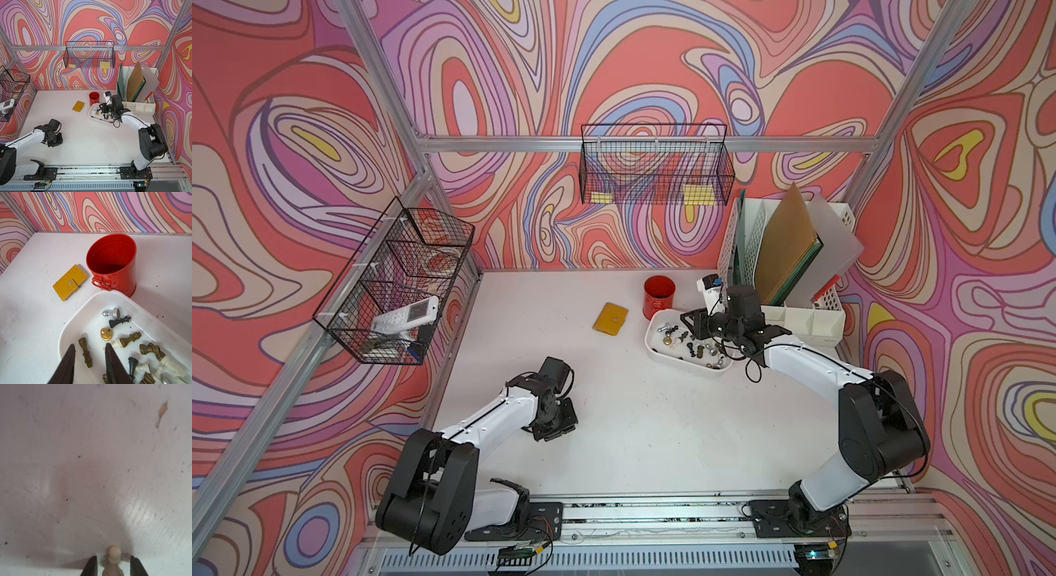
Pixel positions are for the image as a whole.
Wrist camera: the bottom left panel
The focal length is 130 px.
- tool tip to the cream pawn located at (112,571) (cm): 0.5
